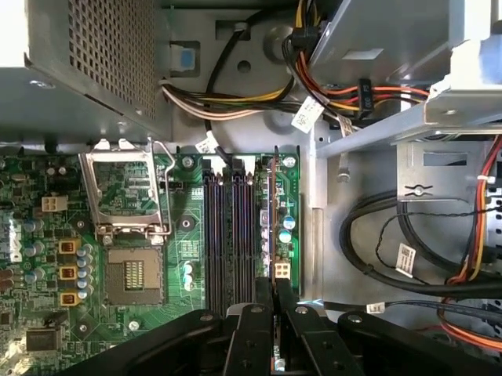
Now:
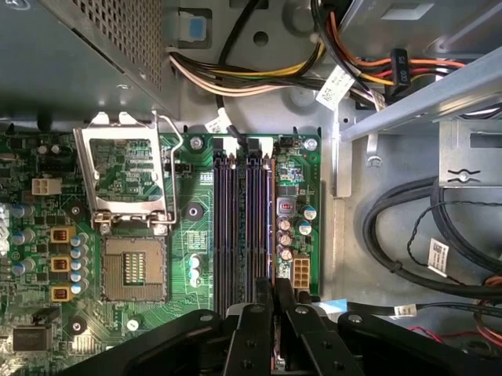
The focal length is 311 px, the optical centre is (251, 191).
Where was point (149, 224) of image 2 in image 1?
[147, 235]
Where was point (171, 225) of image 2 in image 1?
[166, 236]
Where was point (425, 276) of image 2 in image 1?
[393, 277]
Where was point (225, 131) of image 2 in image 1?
[213, 151]
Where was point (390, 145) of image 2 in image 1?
[360, 160]
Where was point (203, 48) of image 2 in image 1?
[192, 77]
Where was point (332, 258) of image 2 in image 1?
[312, 262]
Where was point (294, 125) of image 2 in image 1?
[275, 144]
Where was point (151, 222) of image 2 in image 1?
[149, 234]
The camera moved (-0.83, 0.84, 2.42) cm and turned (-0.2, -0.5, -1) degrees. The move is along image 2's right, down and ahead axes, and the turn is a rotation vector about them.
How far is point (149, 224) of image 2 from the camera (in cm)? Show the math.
In image 1: (147, 235)
Lens distortion: small
Corrected for the turn = (147, 235) rotated by (0.2, 0.5, 1) degrees = (149, 232)
Disparity in y = 232 - 224 = 8 px, too small to triangulate
Estimated depth ~ 19.4 cm
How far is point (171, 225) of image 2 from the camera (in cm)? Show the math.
In image 1: (166, 236)
Lens distortion: small
Corrected for the turn = (166, 236) rotated by (0.2, 0.5, 1) degrees = (168, 233)
Disparity in y = 233 - 225 = 8 px, too small to triangulate
Estimated depth ~ 19.6 cm
